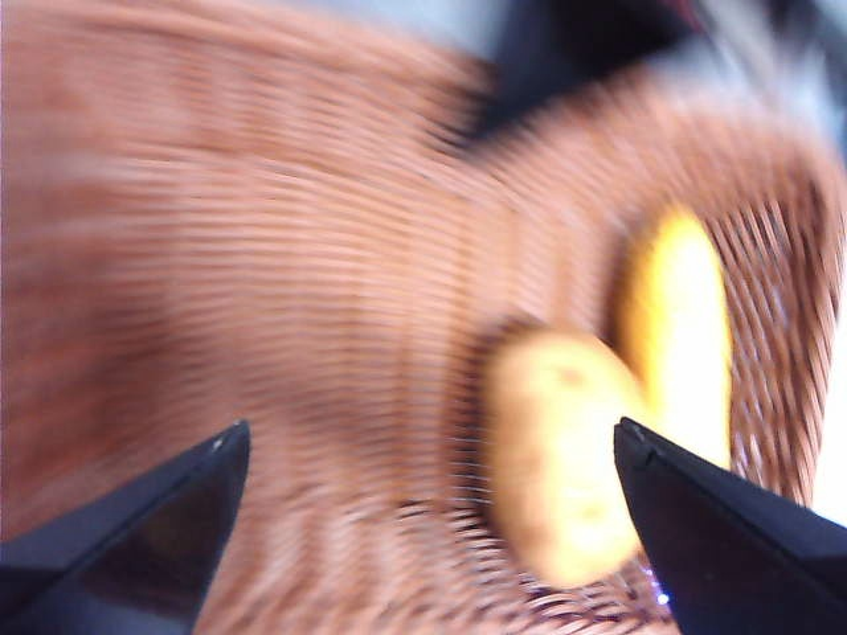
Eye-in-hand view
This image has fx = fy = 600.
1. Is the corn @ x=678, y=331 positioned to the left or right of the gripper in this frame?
Right
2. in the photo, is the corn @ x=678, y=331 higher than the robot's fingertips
Yes
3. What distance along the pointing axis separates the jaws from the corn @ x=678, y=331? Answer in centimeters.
9.8 cm
